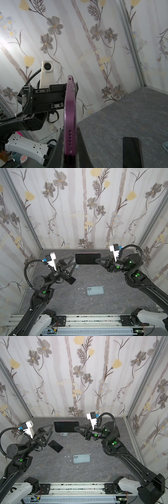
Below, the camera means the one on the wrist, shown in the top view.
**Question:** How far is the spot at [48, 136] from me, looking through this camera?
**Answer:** About 774 mm.

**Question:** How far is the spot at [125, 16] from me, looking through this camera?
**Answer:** About 677 mm.

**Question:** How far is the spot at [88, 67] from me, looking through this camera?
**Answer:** About 737 mm.

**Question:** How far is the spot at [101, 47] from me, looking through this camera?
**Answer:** About 720 mm.

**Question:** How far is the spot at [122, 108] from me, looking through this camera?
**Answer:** About 719 mm.

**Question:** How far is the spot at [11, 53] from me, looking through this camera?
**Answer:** About 568 mm.

